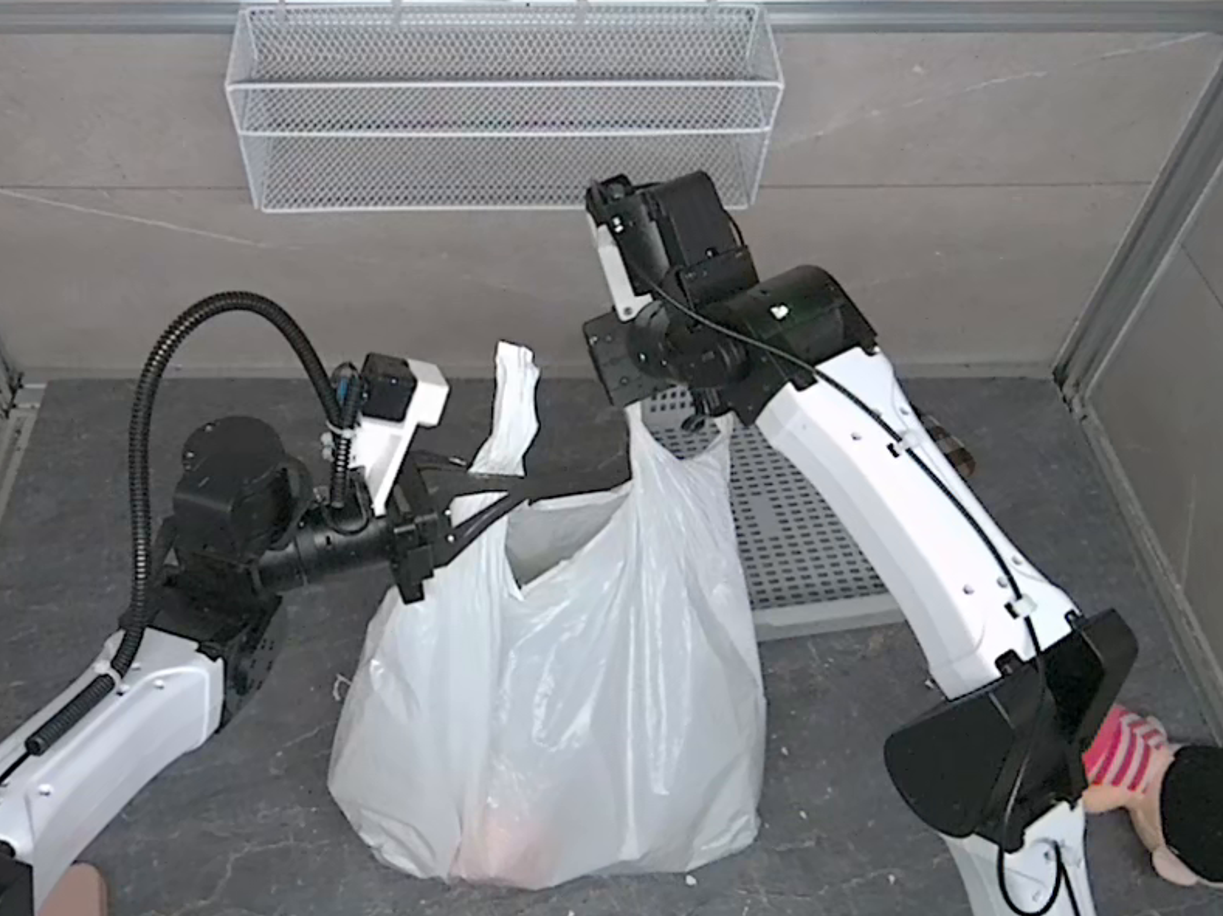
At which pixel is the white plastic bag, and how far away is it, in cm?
(566, 690), 82.0 cm
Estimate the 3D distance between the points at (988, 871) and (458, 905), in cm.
41.2
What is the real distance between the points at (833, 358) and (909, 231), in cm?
61.2
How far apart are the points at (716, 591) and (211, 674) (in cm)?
40.3
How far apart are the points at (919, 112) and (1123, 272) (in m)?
0.306
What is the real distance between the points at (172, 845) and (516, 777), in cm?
30.0
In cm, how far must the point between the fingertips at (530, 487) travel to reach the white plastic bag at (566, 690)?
17.1
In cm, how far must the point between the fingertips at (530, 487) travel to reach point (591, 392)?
9.3
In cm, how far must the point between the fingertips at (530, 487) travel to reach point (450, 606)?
9.9
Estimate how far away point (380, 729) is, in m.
0.783
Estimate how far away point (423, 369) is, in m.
0.679
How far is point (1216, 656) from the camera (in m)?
1.076
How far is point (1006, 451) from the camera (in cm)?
118.0
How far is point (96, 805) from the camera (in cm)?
52.4
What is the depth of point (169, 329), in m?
0.566
